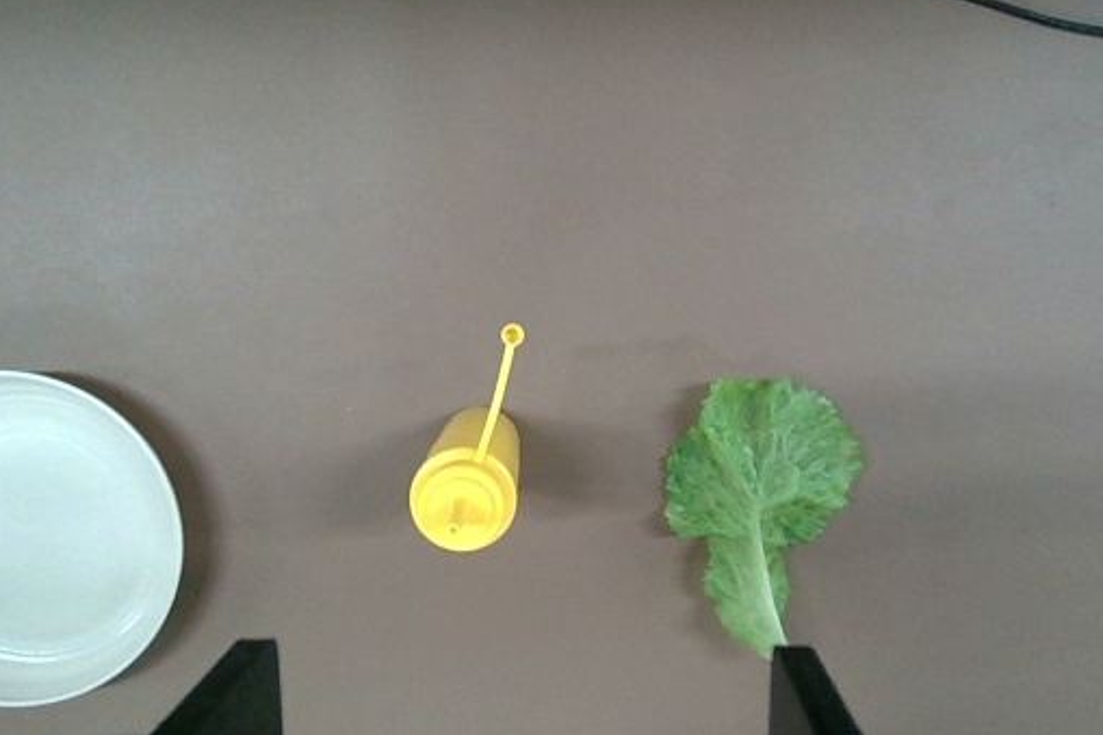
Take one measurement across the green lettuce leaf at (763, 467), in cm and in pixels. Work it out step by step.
Actual size ≈ 13.7 cm
Edges: (708, 592), (800, 386)
Size in the image = sqrt((800 - 708)^2 + (592 - 386)^2) = 226 px
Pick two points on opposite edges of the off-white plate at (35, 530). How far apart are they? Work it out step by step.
Actual size ≈ 19.4 cm
Edges: (35, 376), (35, 703)
Size in the image = 703 - 376 = 327 px
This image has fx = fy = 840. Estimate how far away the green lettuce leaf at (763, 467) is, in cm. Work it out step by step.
Depth = focal length * actual size / size in the image = 840 * 13.7 / 226 = 50.9 cm
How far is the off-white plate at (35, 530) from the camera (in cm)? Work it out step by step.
Depth = focal length * actual size / size in the image = 840 * 19.4 / 327 = 49.8 cm
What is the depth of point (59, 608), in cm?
50.4
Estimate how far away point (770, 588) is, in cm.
49.9
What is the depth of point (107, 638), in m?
0.50
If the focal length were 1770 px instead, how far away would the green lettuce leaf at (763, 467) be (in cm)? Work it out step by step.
Depth = focal length * actual size / size in the image = 1770 * 13.7 / 226 = 107.3 cm
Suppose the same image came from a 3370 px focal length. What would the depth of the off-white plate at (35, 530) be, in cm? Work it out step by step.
Depth = focal length * actual size / size in the image = 3370 * 19.4 / 327 = 199.9 cm
